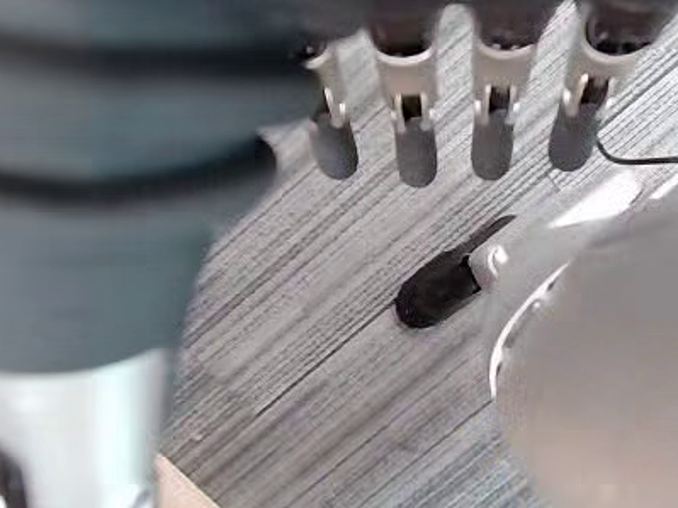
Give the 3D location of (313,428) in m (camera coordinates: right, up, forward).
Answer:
(-0.028, -0.189, 0.564)

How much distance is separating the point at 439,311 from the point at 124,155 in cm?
50.2

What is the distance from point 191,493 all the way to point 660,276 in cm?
53.8

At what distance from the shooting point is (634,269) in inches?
6.40

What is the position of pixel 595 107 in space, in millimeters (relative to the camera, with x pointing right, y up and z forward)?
(72, 41, 150)

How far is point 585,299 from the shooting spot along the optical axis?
179 mm

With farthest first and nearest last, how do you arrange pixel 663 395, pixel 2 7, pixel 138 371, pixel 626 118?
pixel 626 118
pixel 663 395
pixel 138 371
pixel 2 7

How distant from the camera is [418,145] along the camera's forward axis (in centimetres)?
17.8

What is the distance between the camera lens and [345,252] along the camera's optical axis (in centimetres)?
55.0

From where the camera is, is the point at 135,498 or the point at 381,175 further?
the point at 381,175

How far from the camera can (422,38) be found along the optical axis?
0.140 m

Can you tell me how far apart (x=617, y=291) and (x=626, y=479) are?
0.209 ft

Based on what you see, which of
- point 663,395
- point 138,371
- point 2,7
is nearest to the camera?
point 2,7

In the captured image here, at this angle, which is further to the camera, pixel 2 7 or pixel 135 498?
pixel 135 498

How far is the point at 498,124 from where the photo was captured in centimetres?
17.2

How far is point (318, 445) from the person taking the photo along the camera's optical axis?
56.9cm

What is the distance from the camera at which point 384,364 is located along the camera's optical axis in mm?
556

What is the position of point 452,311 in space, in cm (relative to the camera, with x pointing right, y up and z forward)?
(11.8, -6.0, 54.4)

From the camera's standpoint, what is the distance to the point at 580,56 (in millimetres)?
135

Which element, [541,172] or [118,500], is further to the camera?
[541,172]

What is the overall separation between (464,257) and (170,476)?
1.241 feet

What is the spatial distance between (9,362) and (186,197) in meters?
0.027
